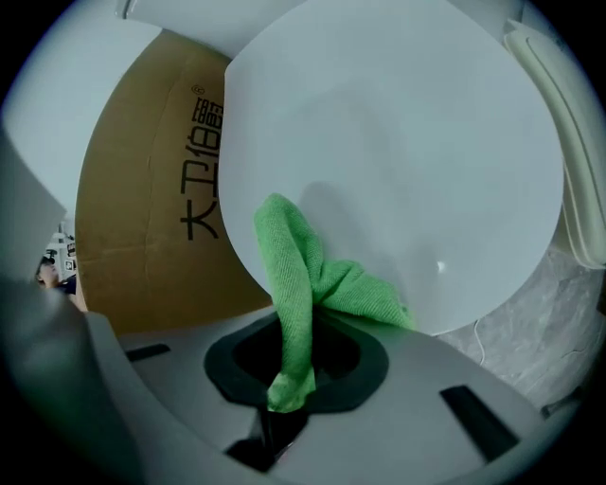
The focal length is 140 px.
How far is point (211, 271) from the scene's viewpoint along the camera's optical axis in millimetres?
260

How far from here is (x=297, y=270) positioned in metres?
0.094

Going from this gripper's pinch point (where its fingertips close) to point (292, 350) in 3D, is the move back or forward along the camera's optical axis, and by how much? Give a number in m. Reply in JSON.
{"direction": "back", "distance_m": 0.027}

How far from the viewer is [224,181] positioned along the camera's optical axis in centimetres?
17.8

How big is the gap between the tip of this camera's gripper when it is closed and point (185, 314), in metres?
0.255

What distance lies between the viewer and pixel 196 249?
0.238m

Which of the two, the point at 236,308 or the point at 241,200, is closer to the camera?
the point at 241,200

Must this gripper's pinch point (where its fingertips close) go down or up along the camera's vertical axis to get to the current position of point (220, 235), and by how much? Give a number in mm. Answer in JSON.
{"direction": "up", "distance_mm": 59}

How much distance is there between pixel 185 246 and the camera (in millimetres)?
222

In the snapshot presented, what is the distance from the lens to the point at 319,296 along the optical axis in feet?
0.322

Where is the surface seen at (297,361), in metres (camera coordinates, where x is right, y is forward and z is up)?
(-0.003, 0.079, -0.083)

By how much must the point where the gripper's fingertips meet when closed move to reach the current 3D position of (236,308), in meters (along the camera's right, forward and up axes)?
(-0.147, 0.187, -0.110)

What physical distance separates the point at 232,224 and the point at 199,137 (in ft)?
0.795

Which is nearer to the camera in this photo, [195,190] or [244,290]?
[195,190]

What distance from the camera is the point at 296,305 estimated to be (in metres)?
0.087

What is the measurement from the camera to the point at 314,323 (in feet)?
0.291

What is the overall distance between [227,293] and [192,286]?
78 millimetres

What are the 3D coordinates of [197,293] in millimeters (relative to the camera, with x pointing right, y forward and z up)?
(-206, 232, -108)

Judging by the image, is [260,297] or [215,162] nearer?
[215,162]

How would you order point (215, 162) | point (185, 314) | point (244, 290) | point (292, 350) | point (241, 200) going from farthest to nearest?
point (244, 290) → point (215, 162) → point (185, 314) → point (241, 200) → point (292, 350)

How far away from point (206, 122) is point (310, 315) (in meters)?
0.413

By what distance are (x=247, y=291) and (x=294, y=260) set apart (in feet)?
0.938

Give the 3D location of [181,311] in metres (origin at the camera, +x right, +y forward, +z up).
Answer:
(-0.227, 0.202, -0.137)

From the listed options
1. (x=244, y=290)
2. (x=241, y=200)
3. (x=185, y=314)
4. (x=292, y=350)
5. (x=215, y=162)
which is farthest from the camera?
(x=244, y=290)

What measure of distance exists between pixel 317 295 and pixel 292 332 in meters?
0.031

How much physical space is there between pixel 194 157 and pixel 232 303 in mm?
325

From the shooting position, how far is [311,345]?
0.277 ft
